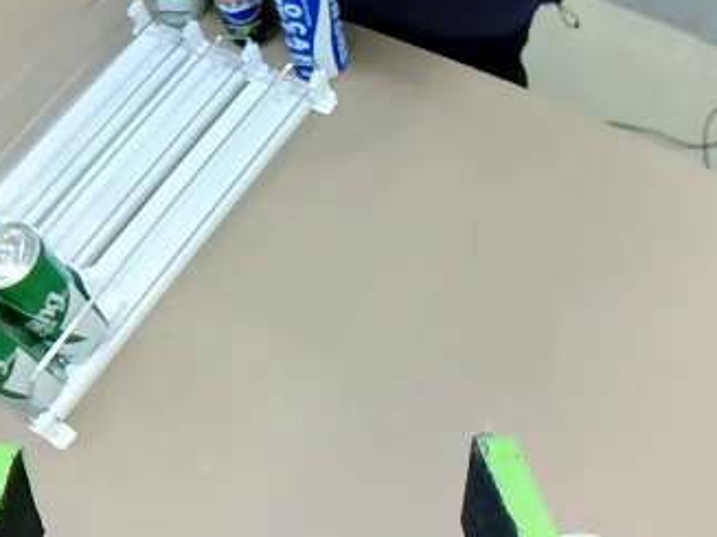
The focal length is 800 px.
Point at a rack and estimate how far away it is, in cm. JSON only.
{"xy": [132, 158], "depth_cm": 70.9}
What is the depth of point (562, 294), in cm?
56.3
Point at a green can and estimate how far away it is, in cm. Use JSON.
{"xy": [31, 283], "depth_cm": 50.7}
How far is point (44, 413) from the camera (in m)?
0.58
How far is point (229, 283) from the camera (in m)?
0.63
